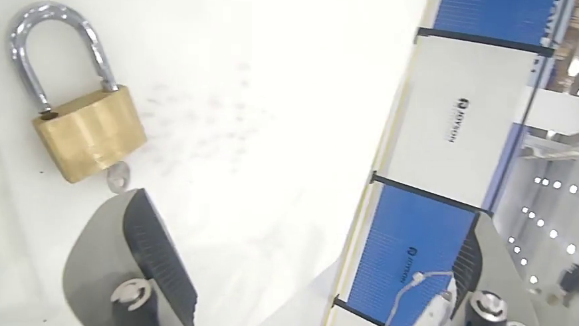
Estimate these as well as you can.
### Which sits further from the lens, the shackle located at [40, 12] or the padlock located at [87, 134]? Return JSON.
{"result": "padlock"}

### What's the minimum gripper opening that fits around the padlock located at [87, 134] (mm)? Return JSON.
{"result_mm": 37}

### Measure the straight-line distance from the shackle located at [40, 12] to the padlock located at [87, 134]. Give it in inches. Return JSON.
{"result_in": 2.1}

